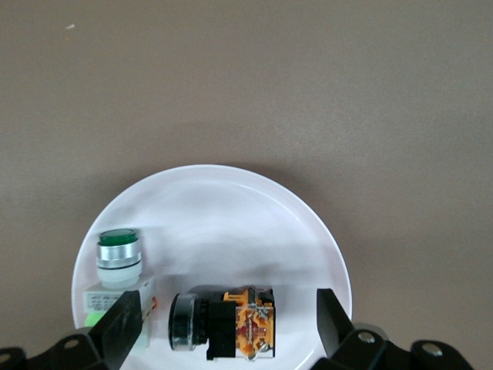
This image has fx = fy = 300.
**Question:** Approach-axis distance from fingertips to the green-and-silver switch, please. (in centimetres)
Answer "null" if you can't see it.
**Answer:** 2.9 cm

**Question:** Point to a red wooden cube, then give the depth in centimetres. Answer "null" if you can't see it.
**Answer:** null

